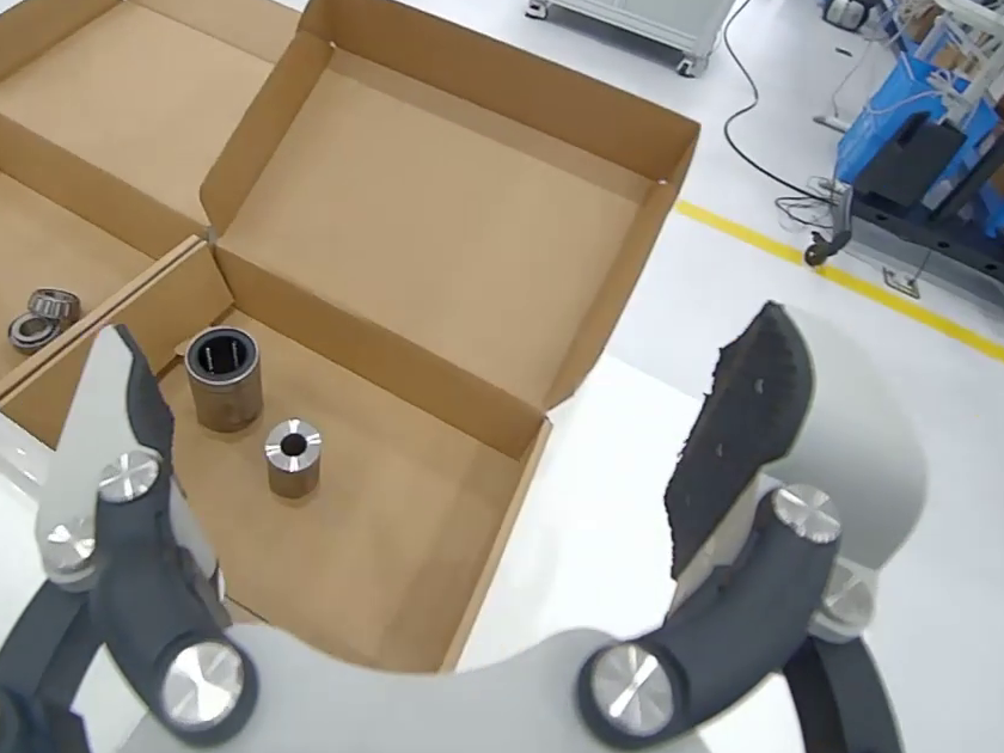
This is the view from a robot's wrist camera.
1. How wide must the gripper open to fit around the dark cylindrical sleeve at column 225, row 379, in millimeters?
~47 mm
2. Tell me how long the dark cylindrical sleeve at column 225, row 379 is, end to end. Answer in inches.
~3.2 in
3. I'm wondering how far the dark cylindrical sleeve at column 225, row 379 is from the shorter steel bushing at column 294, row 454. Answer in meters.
~0.071 m
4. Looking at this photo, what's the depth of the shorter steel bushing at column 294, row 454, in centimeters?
~40.2 cm
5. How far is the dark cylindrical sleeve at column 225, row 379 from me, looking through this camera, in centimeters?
~38.8 cm
